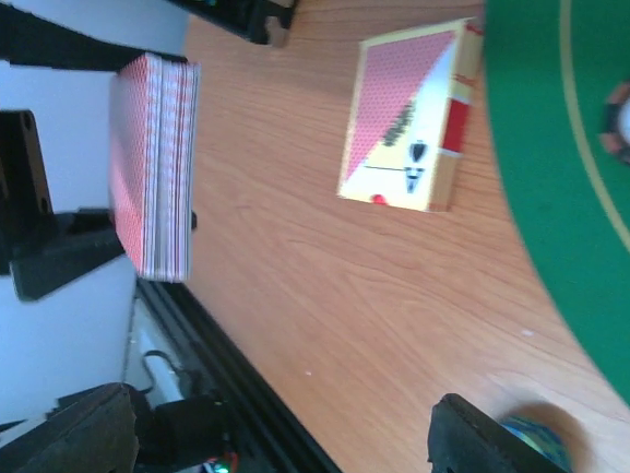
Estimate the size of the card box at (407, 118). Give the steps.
Physical span ≈ 9.2 cm
Edge pixels: (393, 207), (423, 28)
Span in the image = √((423 - 393)² + (207 - 28)²) = 181 px
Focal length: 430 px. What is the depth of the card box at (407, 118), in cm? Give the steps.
Distance from the camera = focal length · physical span / span in the image = 430 · 9.2 / 181 = 21.9 cm
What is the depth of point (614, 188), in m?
0.168
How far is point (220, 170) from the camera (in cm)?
42.8
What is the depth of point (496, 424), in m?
0.074
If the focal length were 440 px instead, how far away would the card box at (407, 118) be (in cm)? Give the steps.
Distance from the camera = focal length · physical span / span in the image = 440 · 9.2 / 181 = 22.4 cm
